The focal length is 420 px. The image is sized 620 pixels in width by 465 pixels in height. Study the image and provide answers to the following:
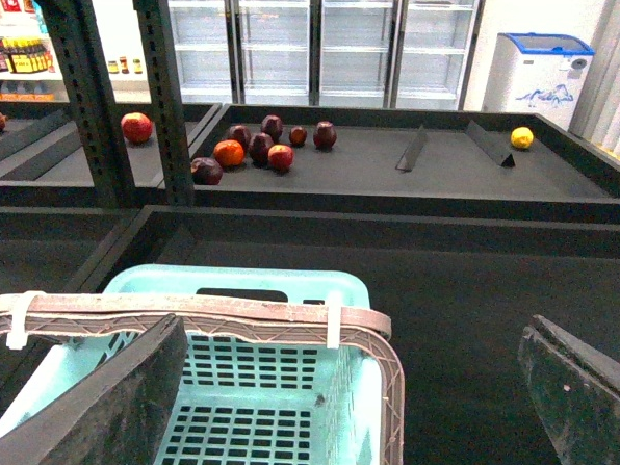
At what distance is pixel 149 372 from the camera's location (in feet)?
0.262

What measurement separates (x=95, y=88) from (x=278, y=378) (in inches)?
25.20

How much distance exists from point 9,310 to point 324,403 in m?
0.357

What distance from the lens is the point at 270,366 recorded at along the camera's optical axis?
506 millimetres

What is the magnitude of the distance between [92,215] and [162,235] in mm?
155

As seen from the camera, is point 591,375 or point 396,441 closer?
point 591,375

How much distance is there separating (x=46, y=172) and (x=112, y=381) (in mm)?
1390

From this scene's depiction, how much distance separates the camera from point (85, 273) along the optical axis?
0.685 meters

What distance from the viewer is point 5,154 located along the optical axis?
1334mm

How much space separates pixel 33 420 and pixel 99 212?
0.908 metres

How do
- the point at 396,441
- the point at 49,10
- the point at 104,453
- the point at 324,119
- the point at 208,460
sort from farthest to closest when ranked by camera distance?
the point at 324,119 > the point at 49,10 > the point at 208,460 > the point at 396,441 > the point at 104,453

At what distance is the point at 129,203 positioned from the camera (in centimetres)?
92.5

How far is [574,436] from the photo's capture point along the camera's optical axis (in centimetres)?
8.1

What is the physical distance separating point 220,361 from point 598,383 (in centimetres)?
47.8

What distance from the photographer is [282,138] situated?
148.0 cm

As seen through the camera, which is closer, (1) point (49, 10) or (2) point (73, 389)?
(2) point (73, 389)

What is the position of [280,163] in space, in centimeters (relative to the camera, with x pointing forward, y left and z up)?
(120.4, 8.5, 19.8)

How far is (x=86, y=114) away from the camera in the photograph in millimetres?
786

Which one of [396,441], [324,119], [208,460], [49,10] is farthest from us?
[324,119]

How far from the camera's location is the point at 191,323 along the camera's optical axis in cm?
28.6

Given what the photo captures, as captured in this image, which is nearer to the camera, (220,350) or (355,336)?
(355,336)

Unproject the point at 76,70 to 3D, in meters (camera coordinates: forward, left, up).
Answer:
(0.743, 0.417, 0.290)

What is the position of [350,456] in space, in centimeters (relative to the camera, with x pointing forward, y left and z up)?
(34.5, -3.4, -18.9)
